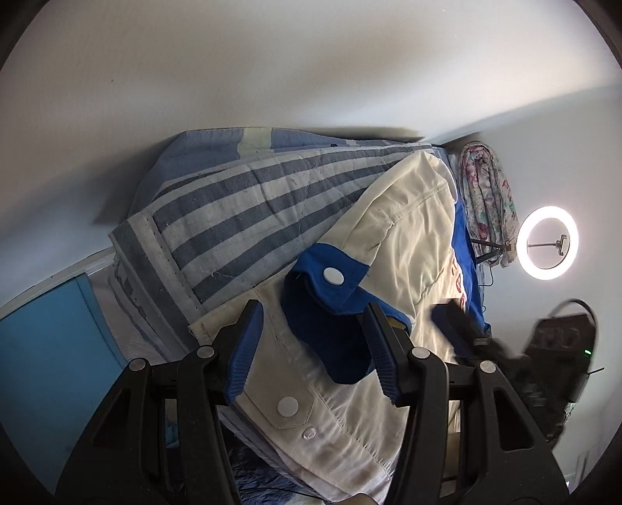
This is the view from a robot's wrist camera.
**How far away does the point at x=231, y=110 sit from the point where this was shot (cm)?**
13.3 centimeters.

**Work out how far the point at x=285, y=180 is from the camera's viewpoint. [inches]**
6.7 inches.

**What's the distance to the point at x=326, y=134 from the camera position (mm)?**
269 millimeters.

